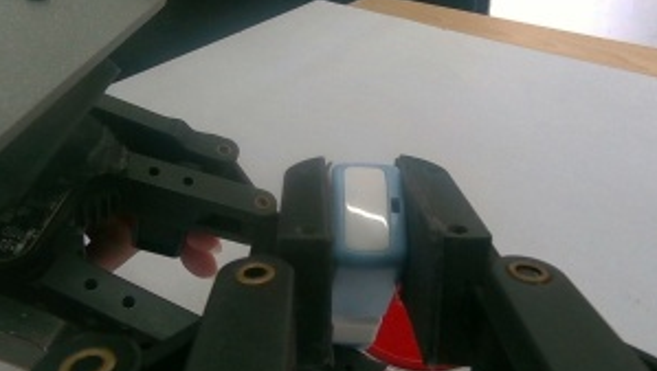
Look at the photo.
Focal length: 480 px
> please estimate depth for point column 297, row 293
3.0 in
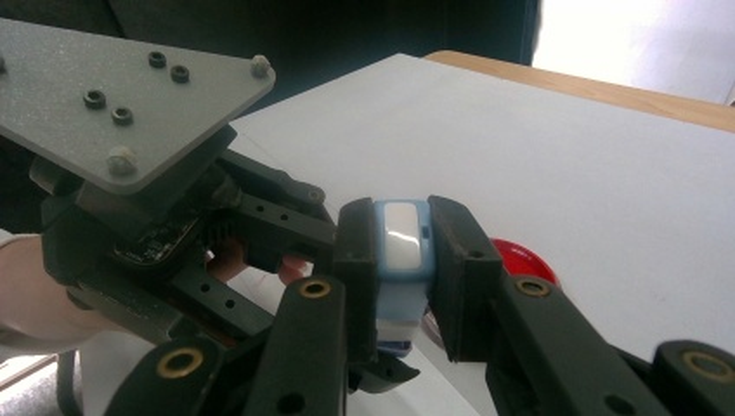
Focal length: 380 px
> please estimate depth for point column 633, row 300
8.4 in
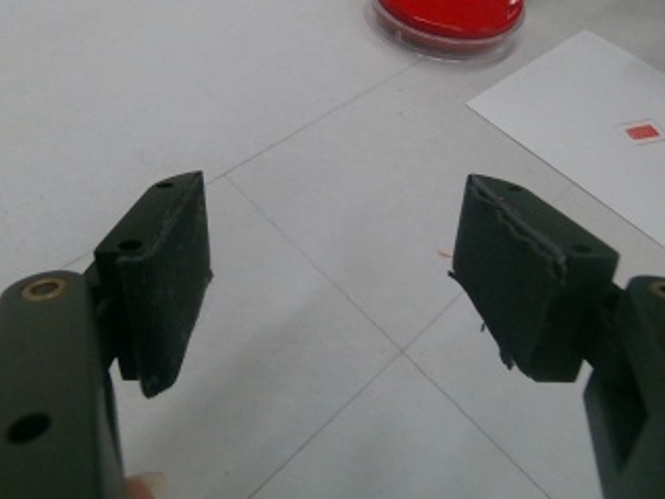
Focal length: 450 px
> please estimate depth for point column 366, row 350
5.5 in
